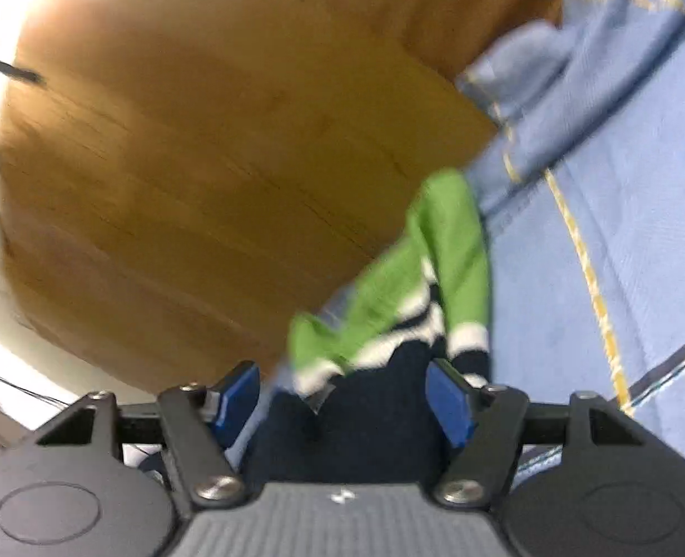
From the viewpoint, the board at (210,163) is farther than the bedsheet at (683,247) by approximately 31 centimetres.
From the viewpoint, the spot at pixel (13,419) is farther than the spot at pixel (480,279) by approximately 48 centimetres.
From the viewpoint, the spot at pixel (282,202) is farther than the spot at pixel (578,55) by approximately 26 centimetres.
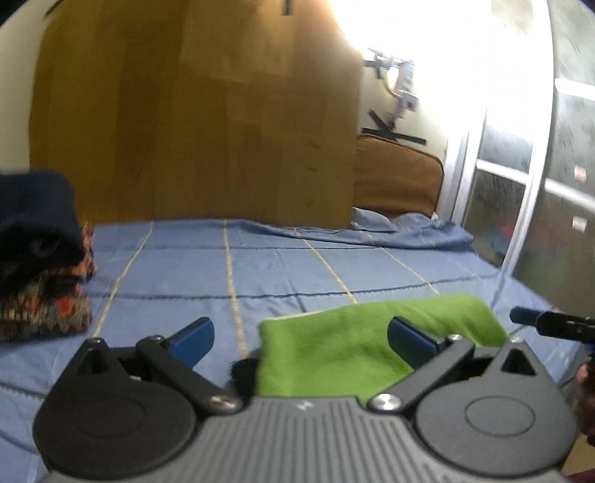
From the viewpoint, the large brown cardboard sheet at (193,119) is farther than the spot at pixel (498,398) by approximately 42 centimetres.
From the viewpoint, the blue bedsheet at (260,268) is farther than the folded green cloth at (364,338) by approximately 20 centimetres.
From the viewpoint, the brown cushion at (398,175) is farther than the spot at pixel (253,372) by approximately 47 centimetres.
